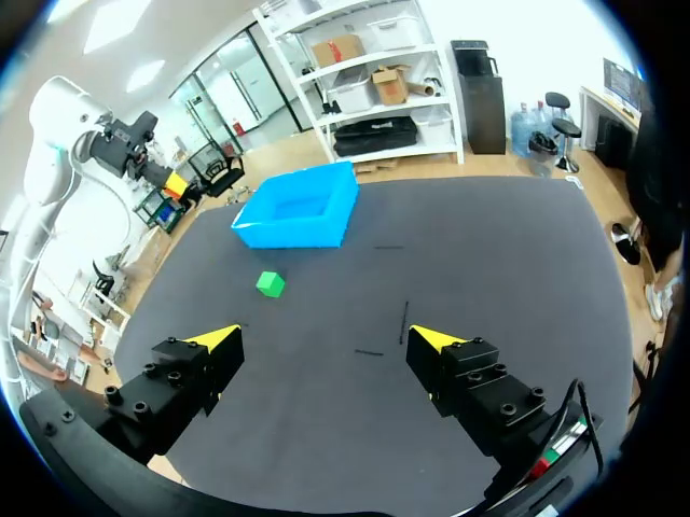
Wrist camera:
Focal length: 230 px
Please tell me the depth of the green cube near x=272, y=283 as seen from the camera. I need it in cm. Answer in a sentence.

The green cube near x=272, y=283 sits 35.4 centimetres from the camera.

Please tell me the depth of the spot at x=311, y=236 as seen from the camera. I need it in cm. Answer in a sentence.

The spot at x=311, y=236 sits 38.2 centimetres from the camera.

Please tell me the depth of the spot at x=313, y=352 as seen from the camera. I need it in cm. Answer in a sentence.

The spot at x=313, y=352 sits 27.9 centimetres from the camera.

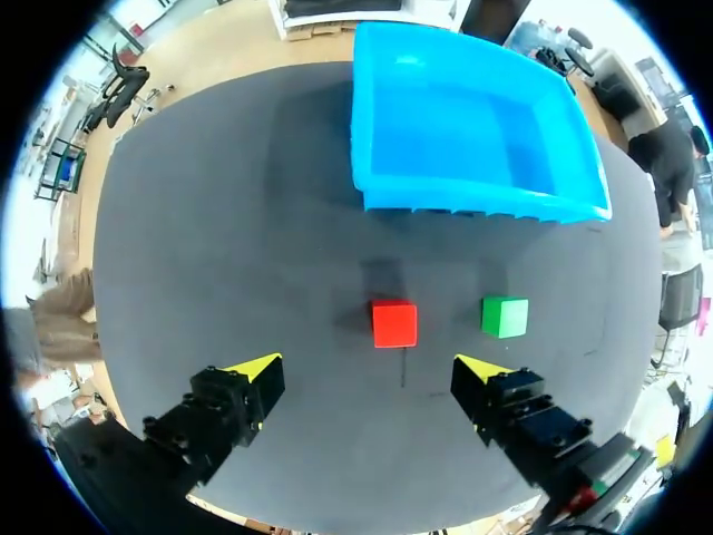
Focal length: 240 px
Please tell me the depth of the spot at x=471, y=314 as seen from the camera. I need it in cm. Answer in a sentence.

The spot at x=471, y=314 sits 18.4 centimetres from the camera.

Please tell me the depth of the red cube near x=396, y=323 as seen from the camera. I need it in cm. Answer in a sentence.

The red cube near x=396, y=323 sits 15.5 centimetres from the camera.

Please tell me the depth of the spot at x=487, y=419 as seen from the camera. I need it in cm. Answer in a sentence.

The spot at x=487, y=419 sits 6.4 centimetres from the camera.

